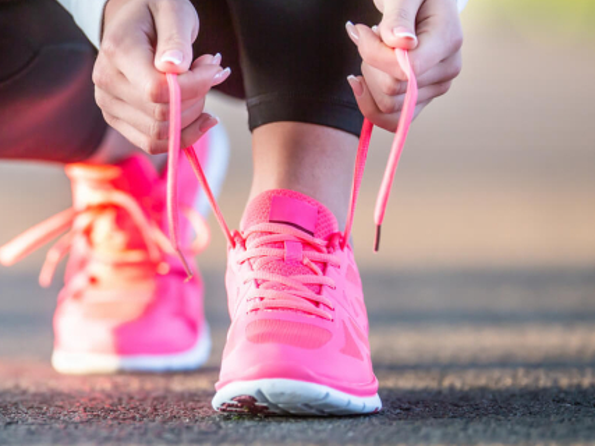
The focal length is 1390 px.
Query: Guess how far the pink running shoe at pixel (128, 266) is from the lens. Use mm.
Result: 971 millimetres
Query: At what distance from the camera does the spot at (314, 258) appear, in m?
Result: 0.727 metres
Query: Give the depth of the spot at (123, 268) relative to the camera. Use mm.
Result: 970 millimetres
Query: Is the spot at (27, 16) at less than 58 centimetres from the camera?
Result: No
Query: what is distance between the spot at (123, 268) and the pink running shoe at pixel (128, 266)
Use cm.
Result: 0.4 centimetres
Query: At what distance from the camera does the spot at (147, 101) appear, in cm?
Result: 66.5 centimetres
